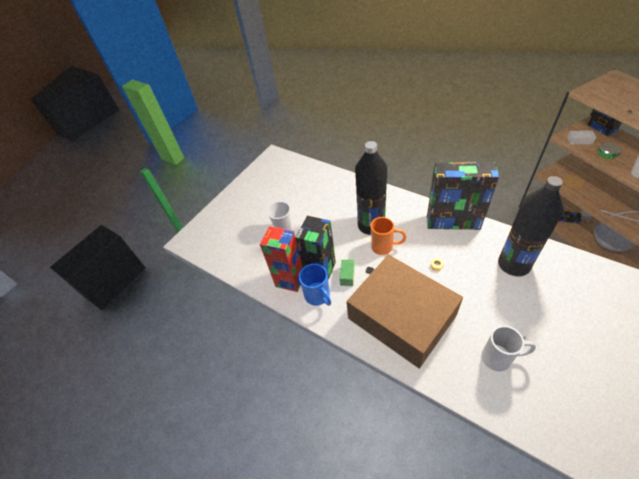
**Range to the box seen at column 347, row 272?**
The depth is 107.6 centimetres.

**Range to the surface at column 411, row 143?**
The depth is 279.6 centimetres.

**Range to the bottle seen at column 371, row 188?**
The depth is 104.1 centimetres.

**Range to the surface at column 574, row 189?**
The depth is 201.4 centimetres.

